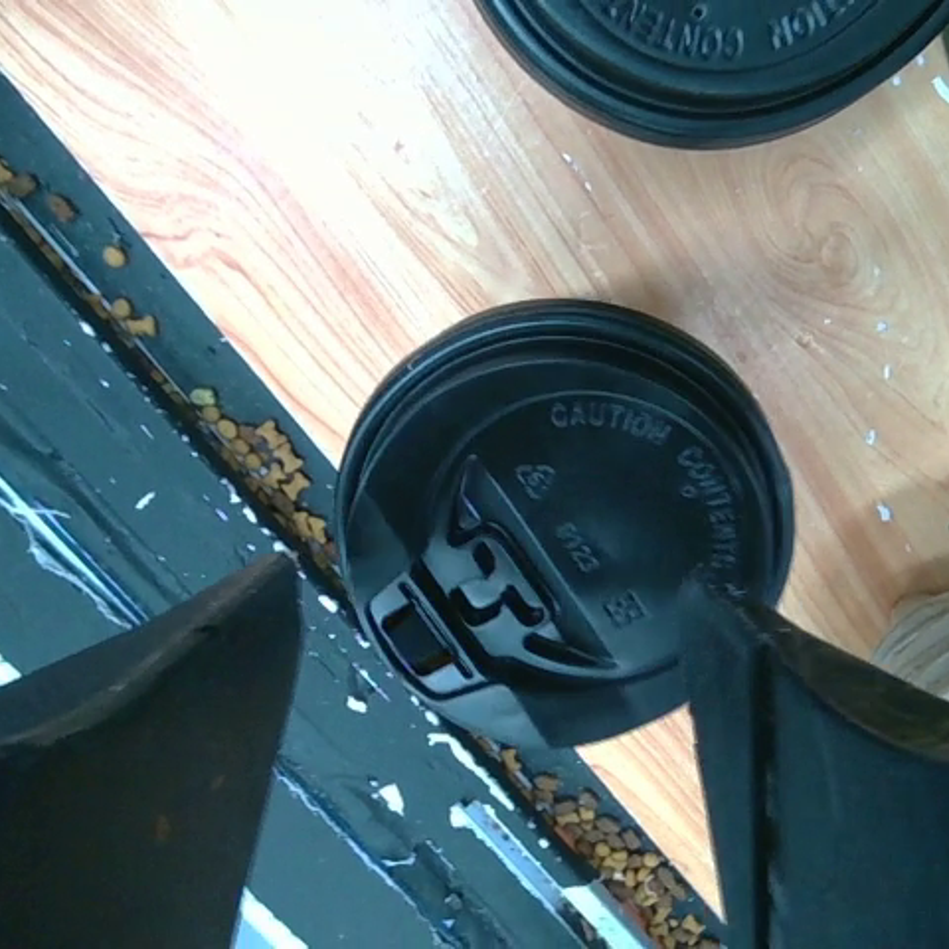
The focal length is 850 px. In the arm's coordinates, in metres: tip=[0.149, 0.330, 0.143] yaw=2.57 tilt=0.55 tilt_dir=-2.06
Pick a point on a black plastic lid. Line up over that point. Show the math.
Black plastic lid: pixel (562, 479)
Spot straight below the gripper: (491, 553)
Error right in the image ≈ 0.013 m
Error up in the image ≈ 0.014 m
Image right, in the arm's axes = (cos(yaw), sin(yaw)) = (cos(2.57), sin(2.57)) = (-0.841, 0.541)
Image up, in the arm's axes = (-sin(yaw), cos(yaw)) = (-0.541, -0.841)
Move = error right × image right + error up × image up = 0.013 × (-0.841, 0.541) + 0.014 × (-0.541, -0.841) = (-0.019, -0.005) m
Target = tip + move = (0.149, 0.330) + (-0.019, -0.005) = (0.130, 0.325) m
Distance to move = √((-0.019)² + (-0.005)²) = 0.01965 m
Lined up before moving (within 0.02 m)? 0.01965 < 0.02, so yes
